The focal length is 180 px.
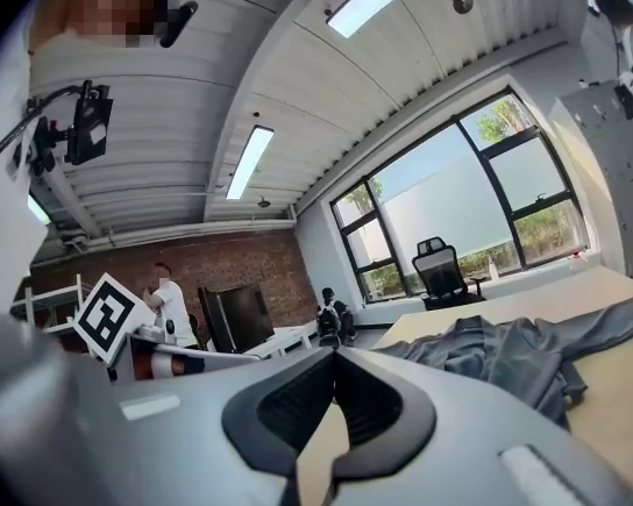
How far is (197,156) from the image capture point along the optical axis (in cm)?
176.0

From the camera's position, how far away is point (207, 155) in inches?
71.52

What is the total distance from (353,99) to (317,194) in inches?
70.45

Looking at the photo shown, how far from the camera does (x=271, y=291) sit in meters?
3.38

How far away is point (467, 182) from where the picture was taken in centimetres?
167.8

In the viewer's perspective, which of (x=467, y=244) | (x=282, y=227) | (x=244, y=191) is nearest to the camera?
(x=467, y=244)

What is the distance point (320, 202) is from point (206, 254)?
7.538ft

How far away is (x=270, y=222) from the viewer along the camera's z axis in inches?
134.58

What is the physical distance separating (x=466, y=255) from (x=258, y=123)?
116.45 inches

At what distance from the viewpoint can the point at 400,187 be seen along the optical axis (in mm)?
2419

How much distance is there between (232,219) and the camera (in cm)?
344.4

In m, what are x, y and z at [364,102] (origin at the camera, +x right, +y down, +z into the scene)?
(0.517, -1.790, 1.678)

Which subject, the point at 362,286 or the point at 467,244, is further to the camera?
the point at 362,286

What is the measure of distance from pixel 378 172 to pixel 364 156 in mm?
390

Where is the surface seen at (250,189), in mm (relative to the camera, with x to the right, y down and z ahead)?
(-1084, -1046, 2756)

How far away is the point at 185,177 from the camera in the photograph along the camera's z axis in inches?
77.84

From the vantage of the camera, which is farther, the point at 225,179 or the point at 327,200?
the point at 327,200

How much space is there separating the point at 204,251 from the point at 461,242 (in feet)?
13.25

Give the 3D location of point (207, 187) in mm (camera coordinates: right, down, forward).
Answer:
(-1455, -868, 2123)

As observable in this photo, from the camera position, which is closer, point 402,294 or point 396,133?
point 396,133

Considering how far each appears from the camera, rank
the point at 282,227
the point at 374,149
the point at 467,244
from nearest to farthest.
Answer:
the point at 467,244 < the point at 374,149 < the point at 282,227

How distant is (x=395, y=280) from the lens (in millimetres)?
2697

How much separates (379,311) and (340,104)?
2922 millimetres
